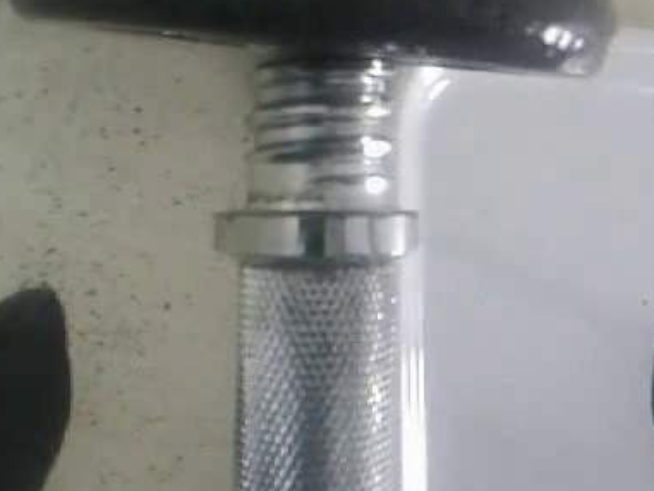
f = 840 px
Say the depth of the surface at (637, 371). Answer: 0.246 metres
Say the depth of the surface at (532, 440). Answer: 0.225 metres
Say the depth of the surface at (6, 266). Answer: 0.160 metres
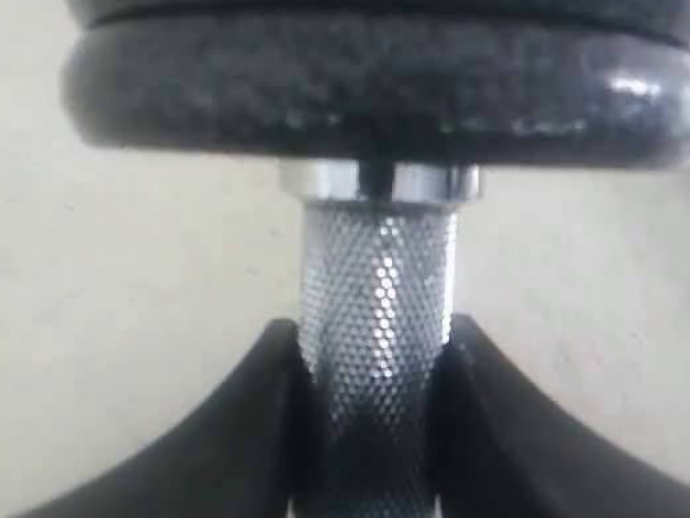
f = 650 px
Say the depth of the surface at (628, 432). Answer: 0.203 metres
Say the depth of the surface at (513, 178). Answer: 0.210 metres
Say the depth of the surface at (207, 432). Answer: 0.084 metres
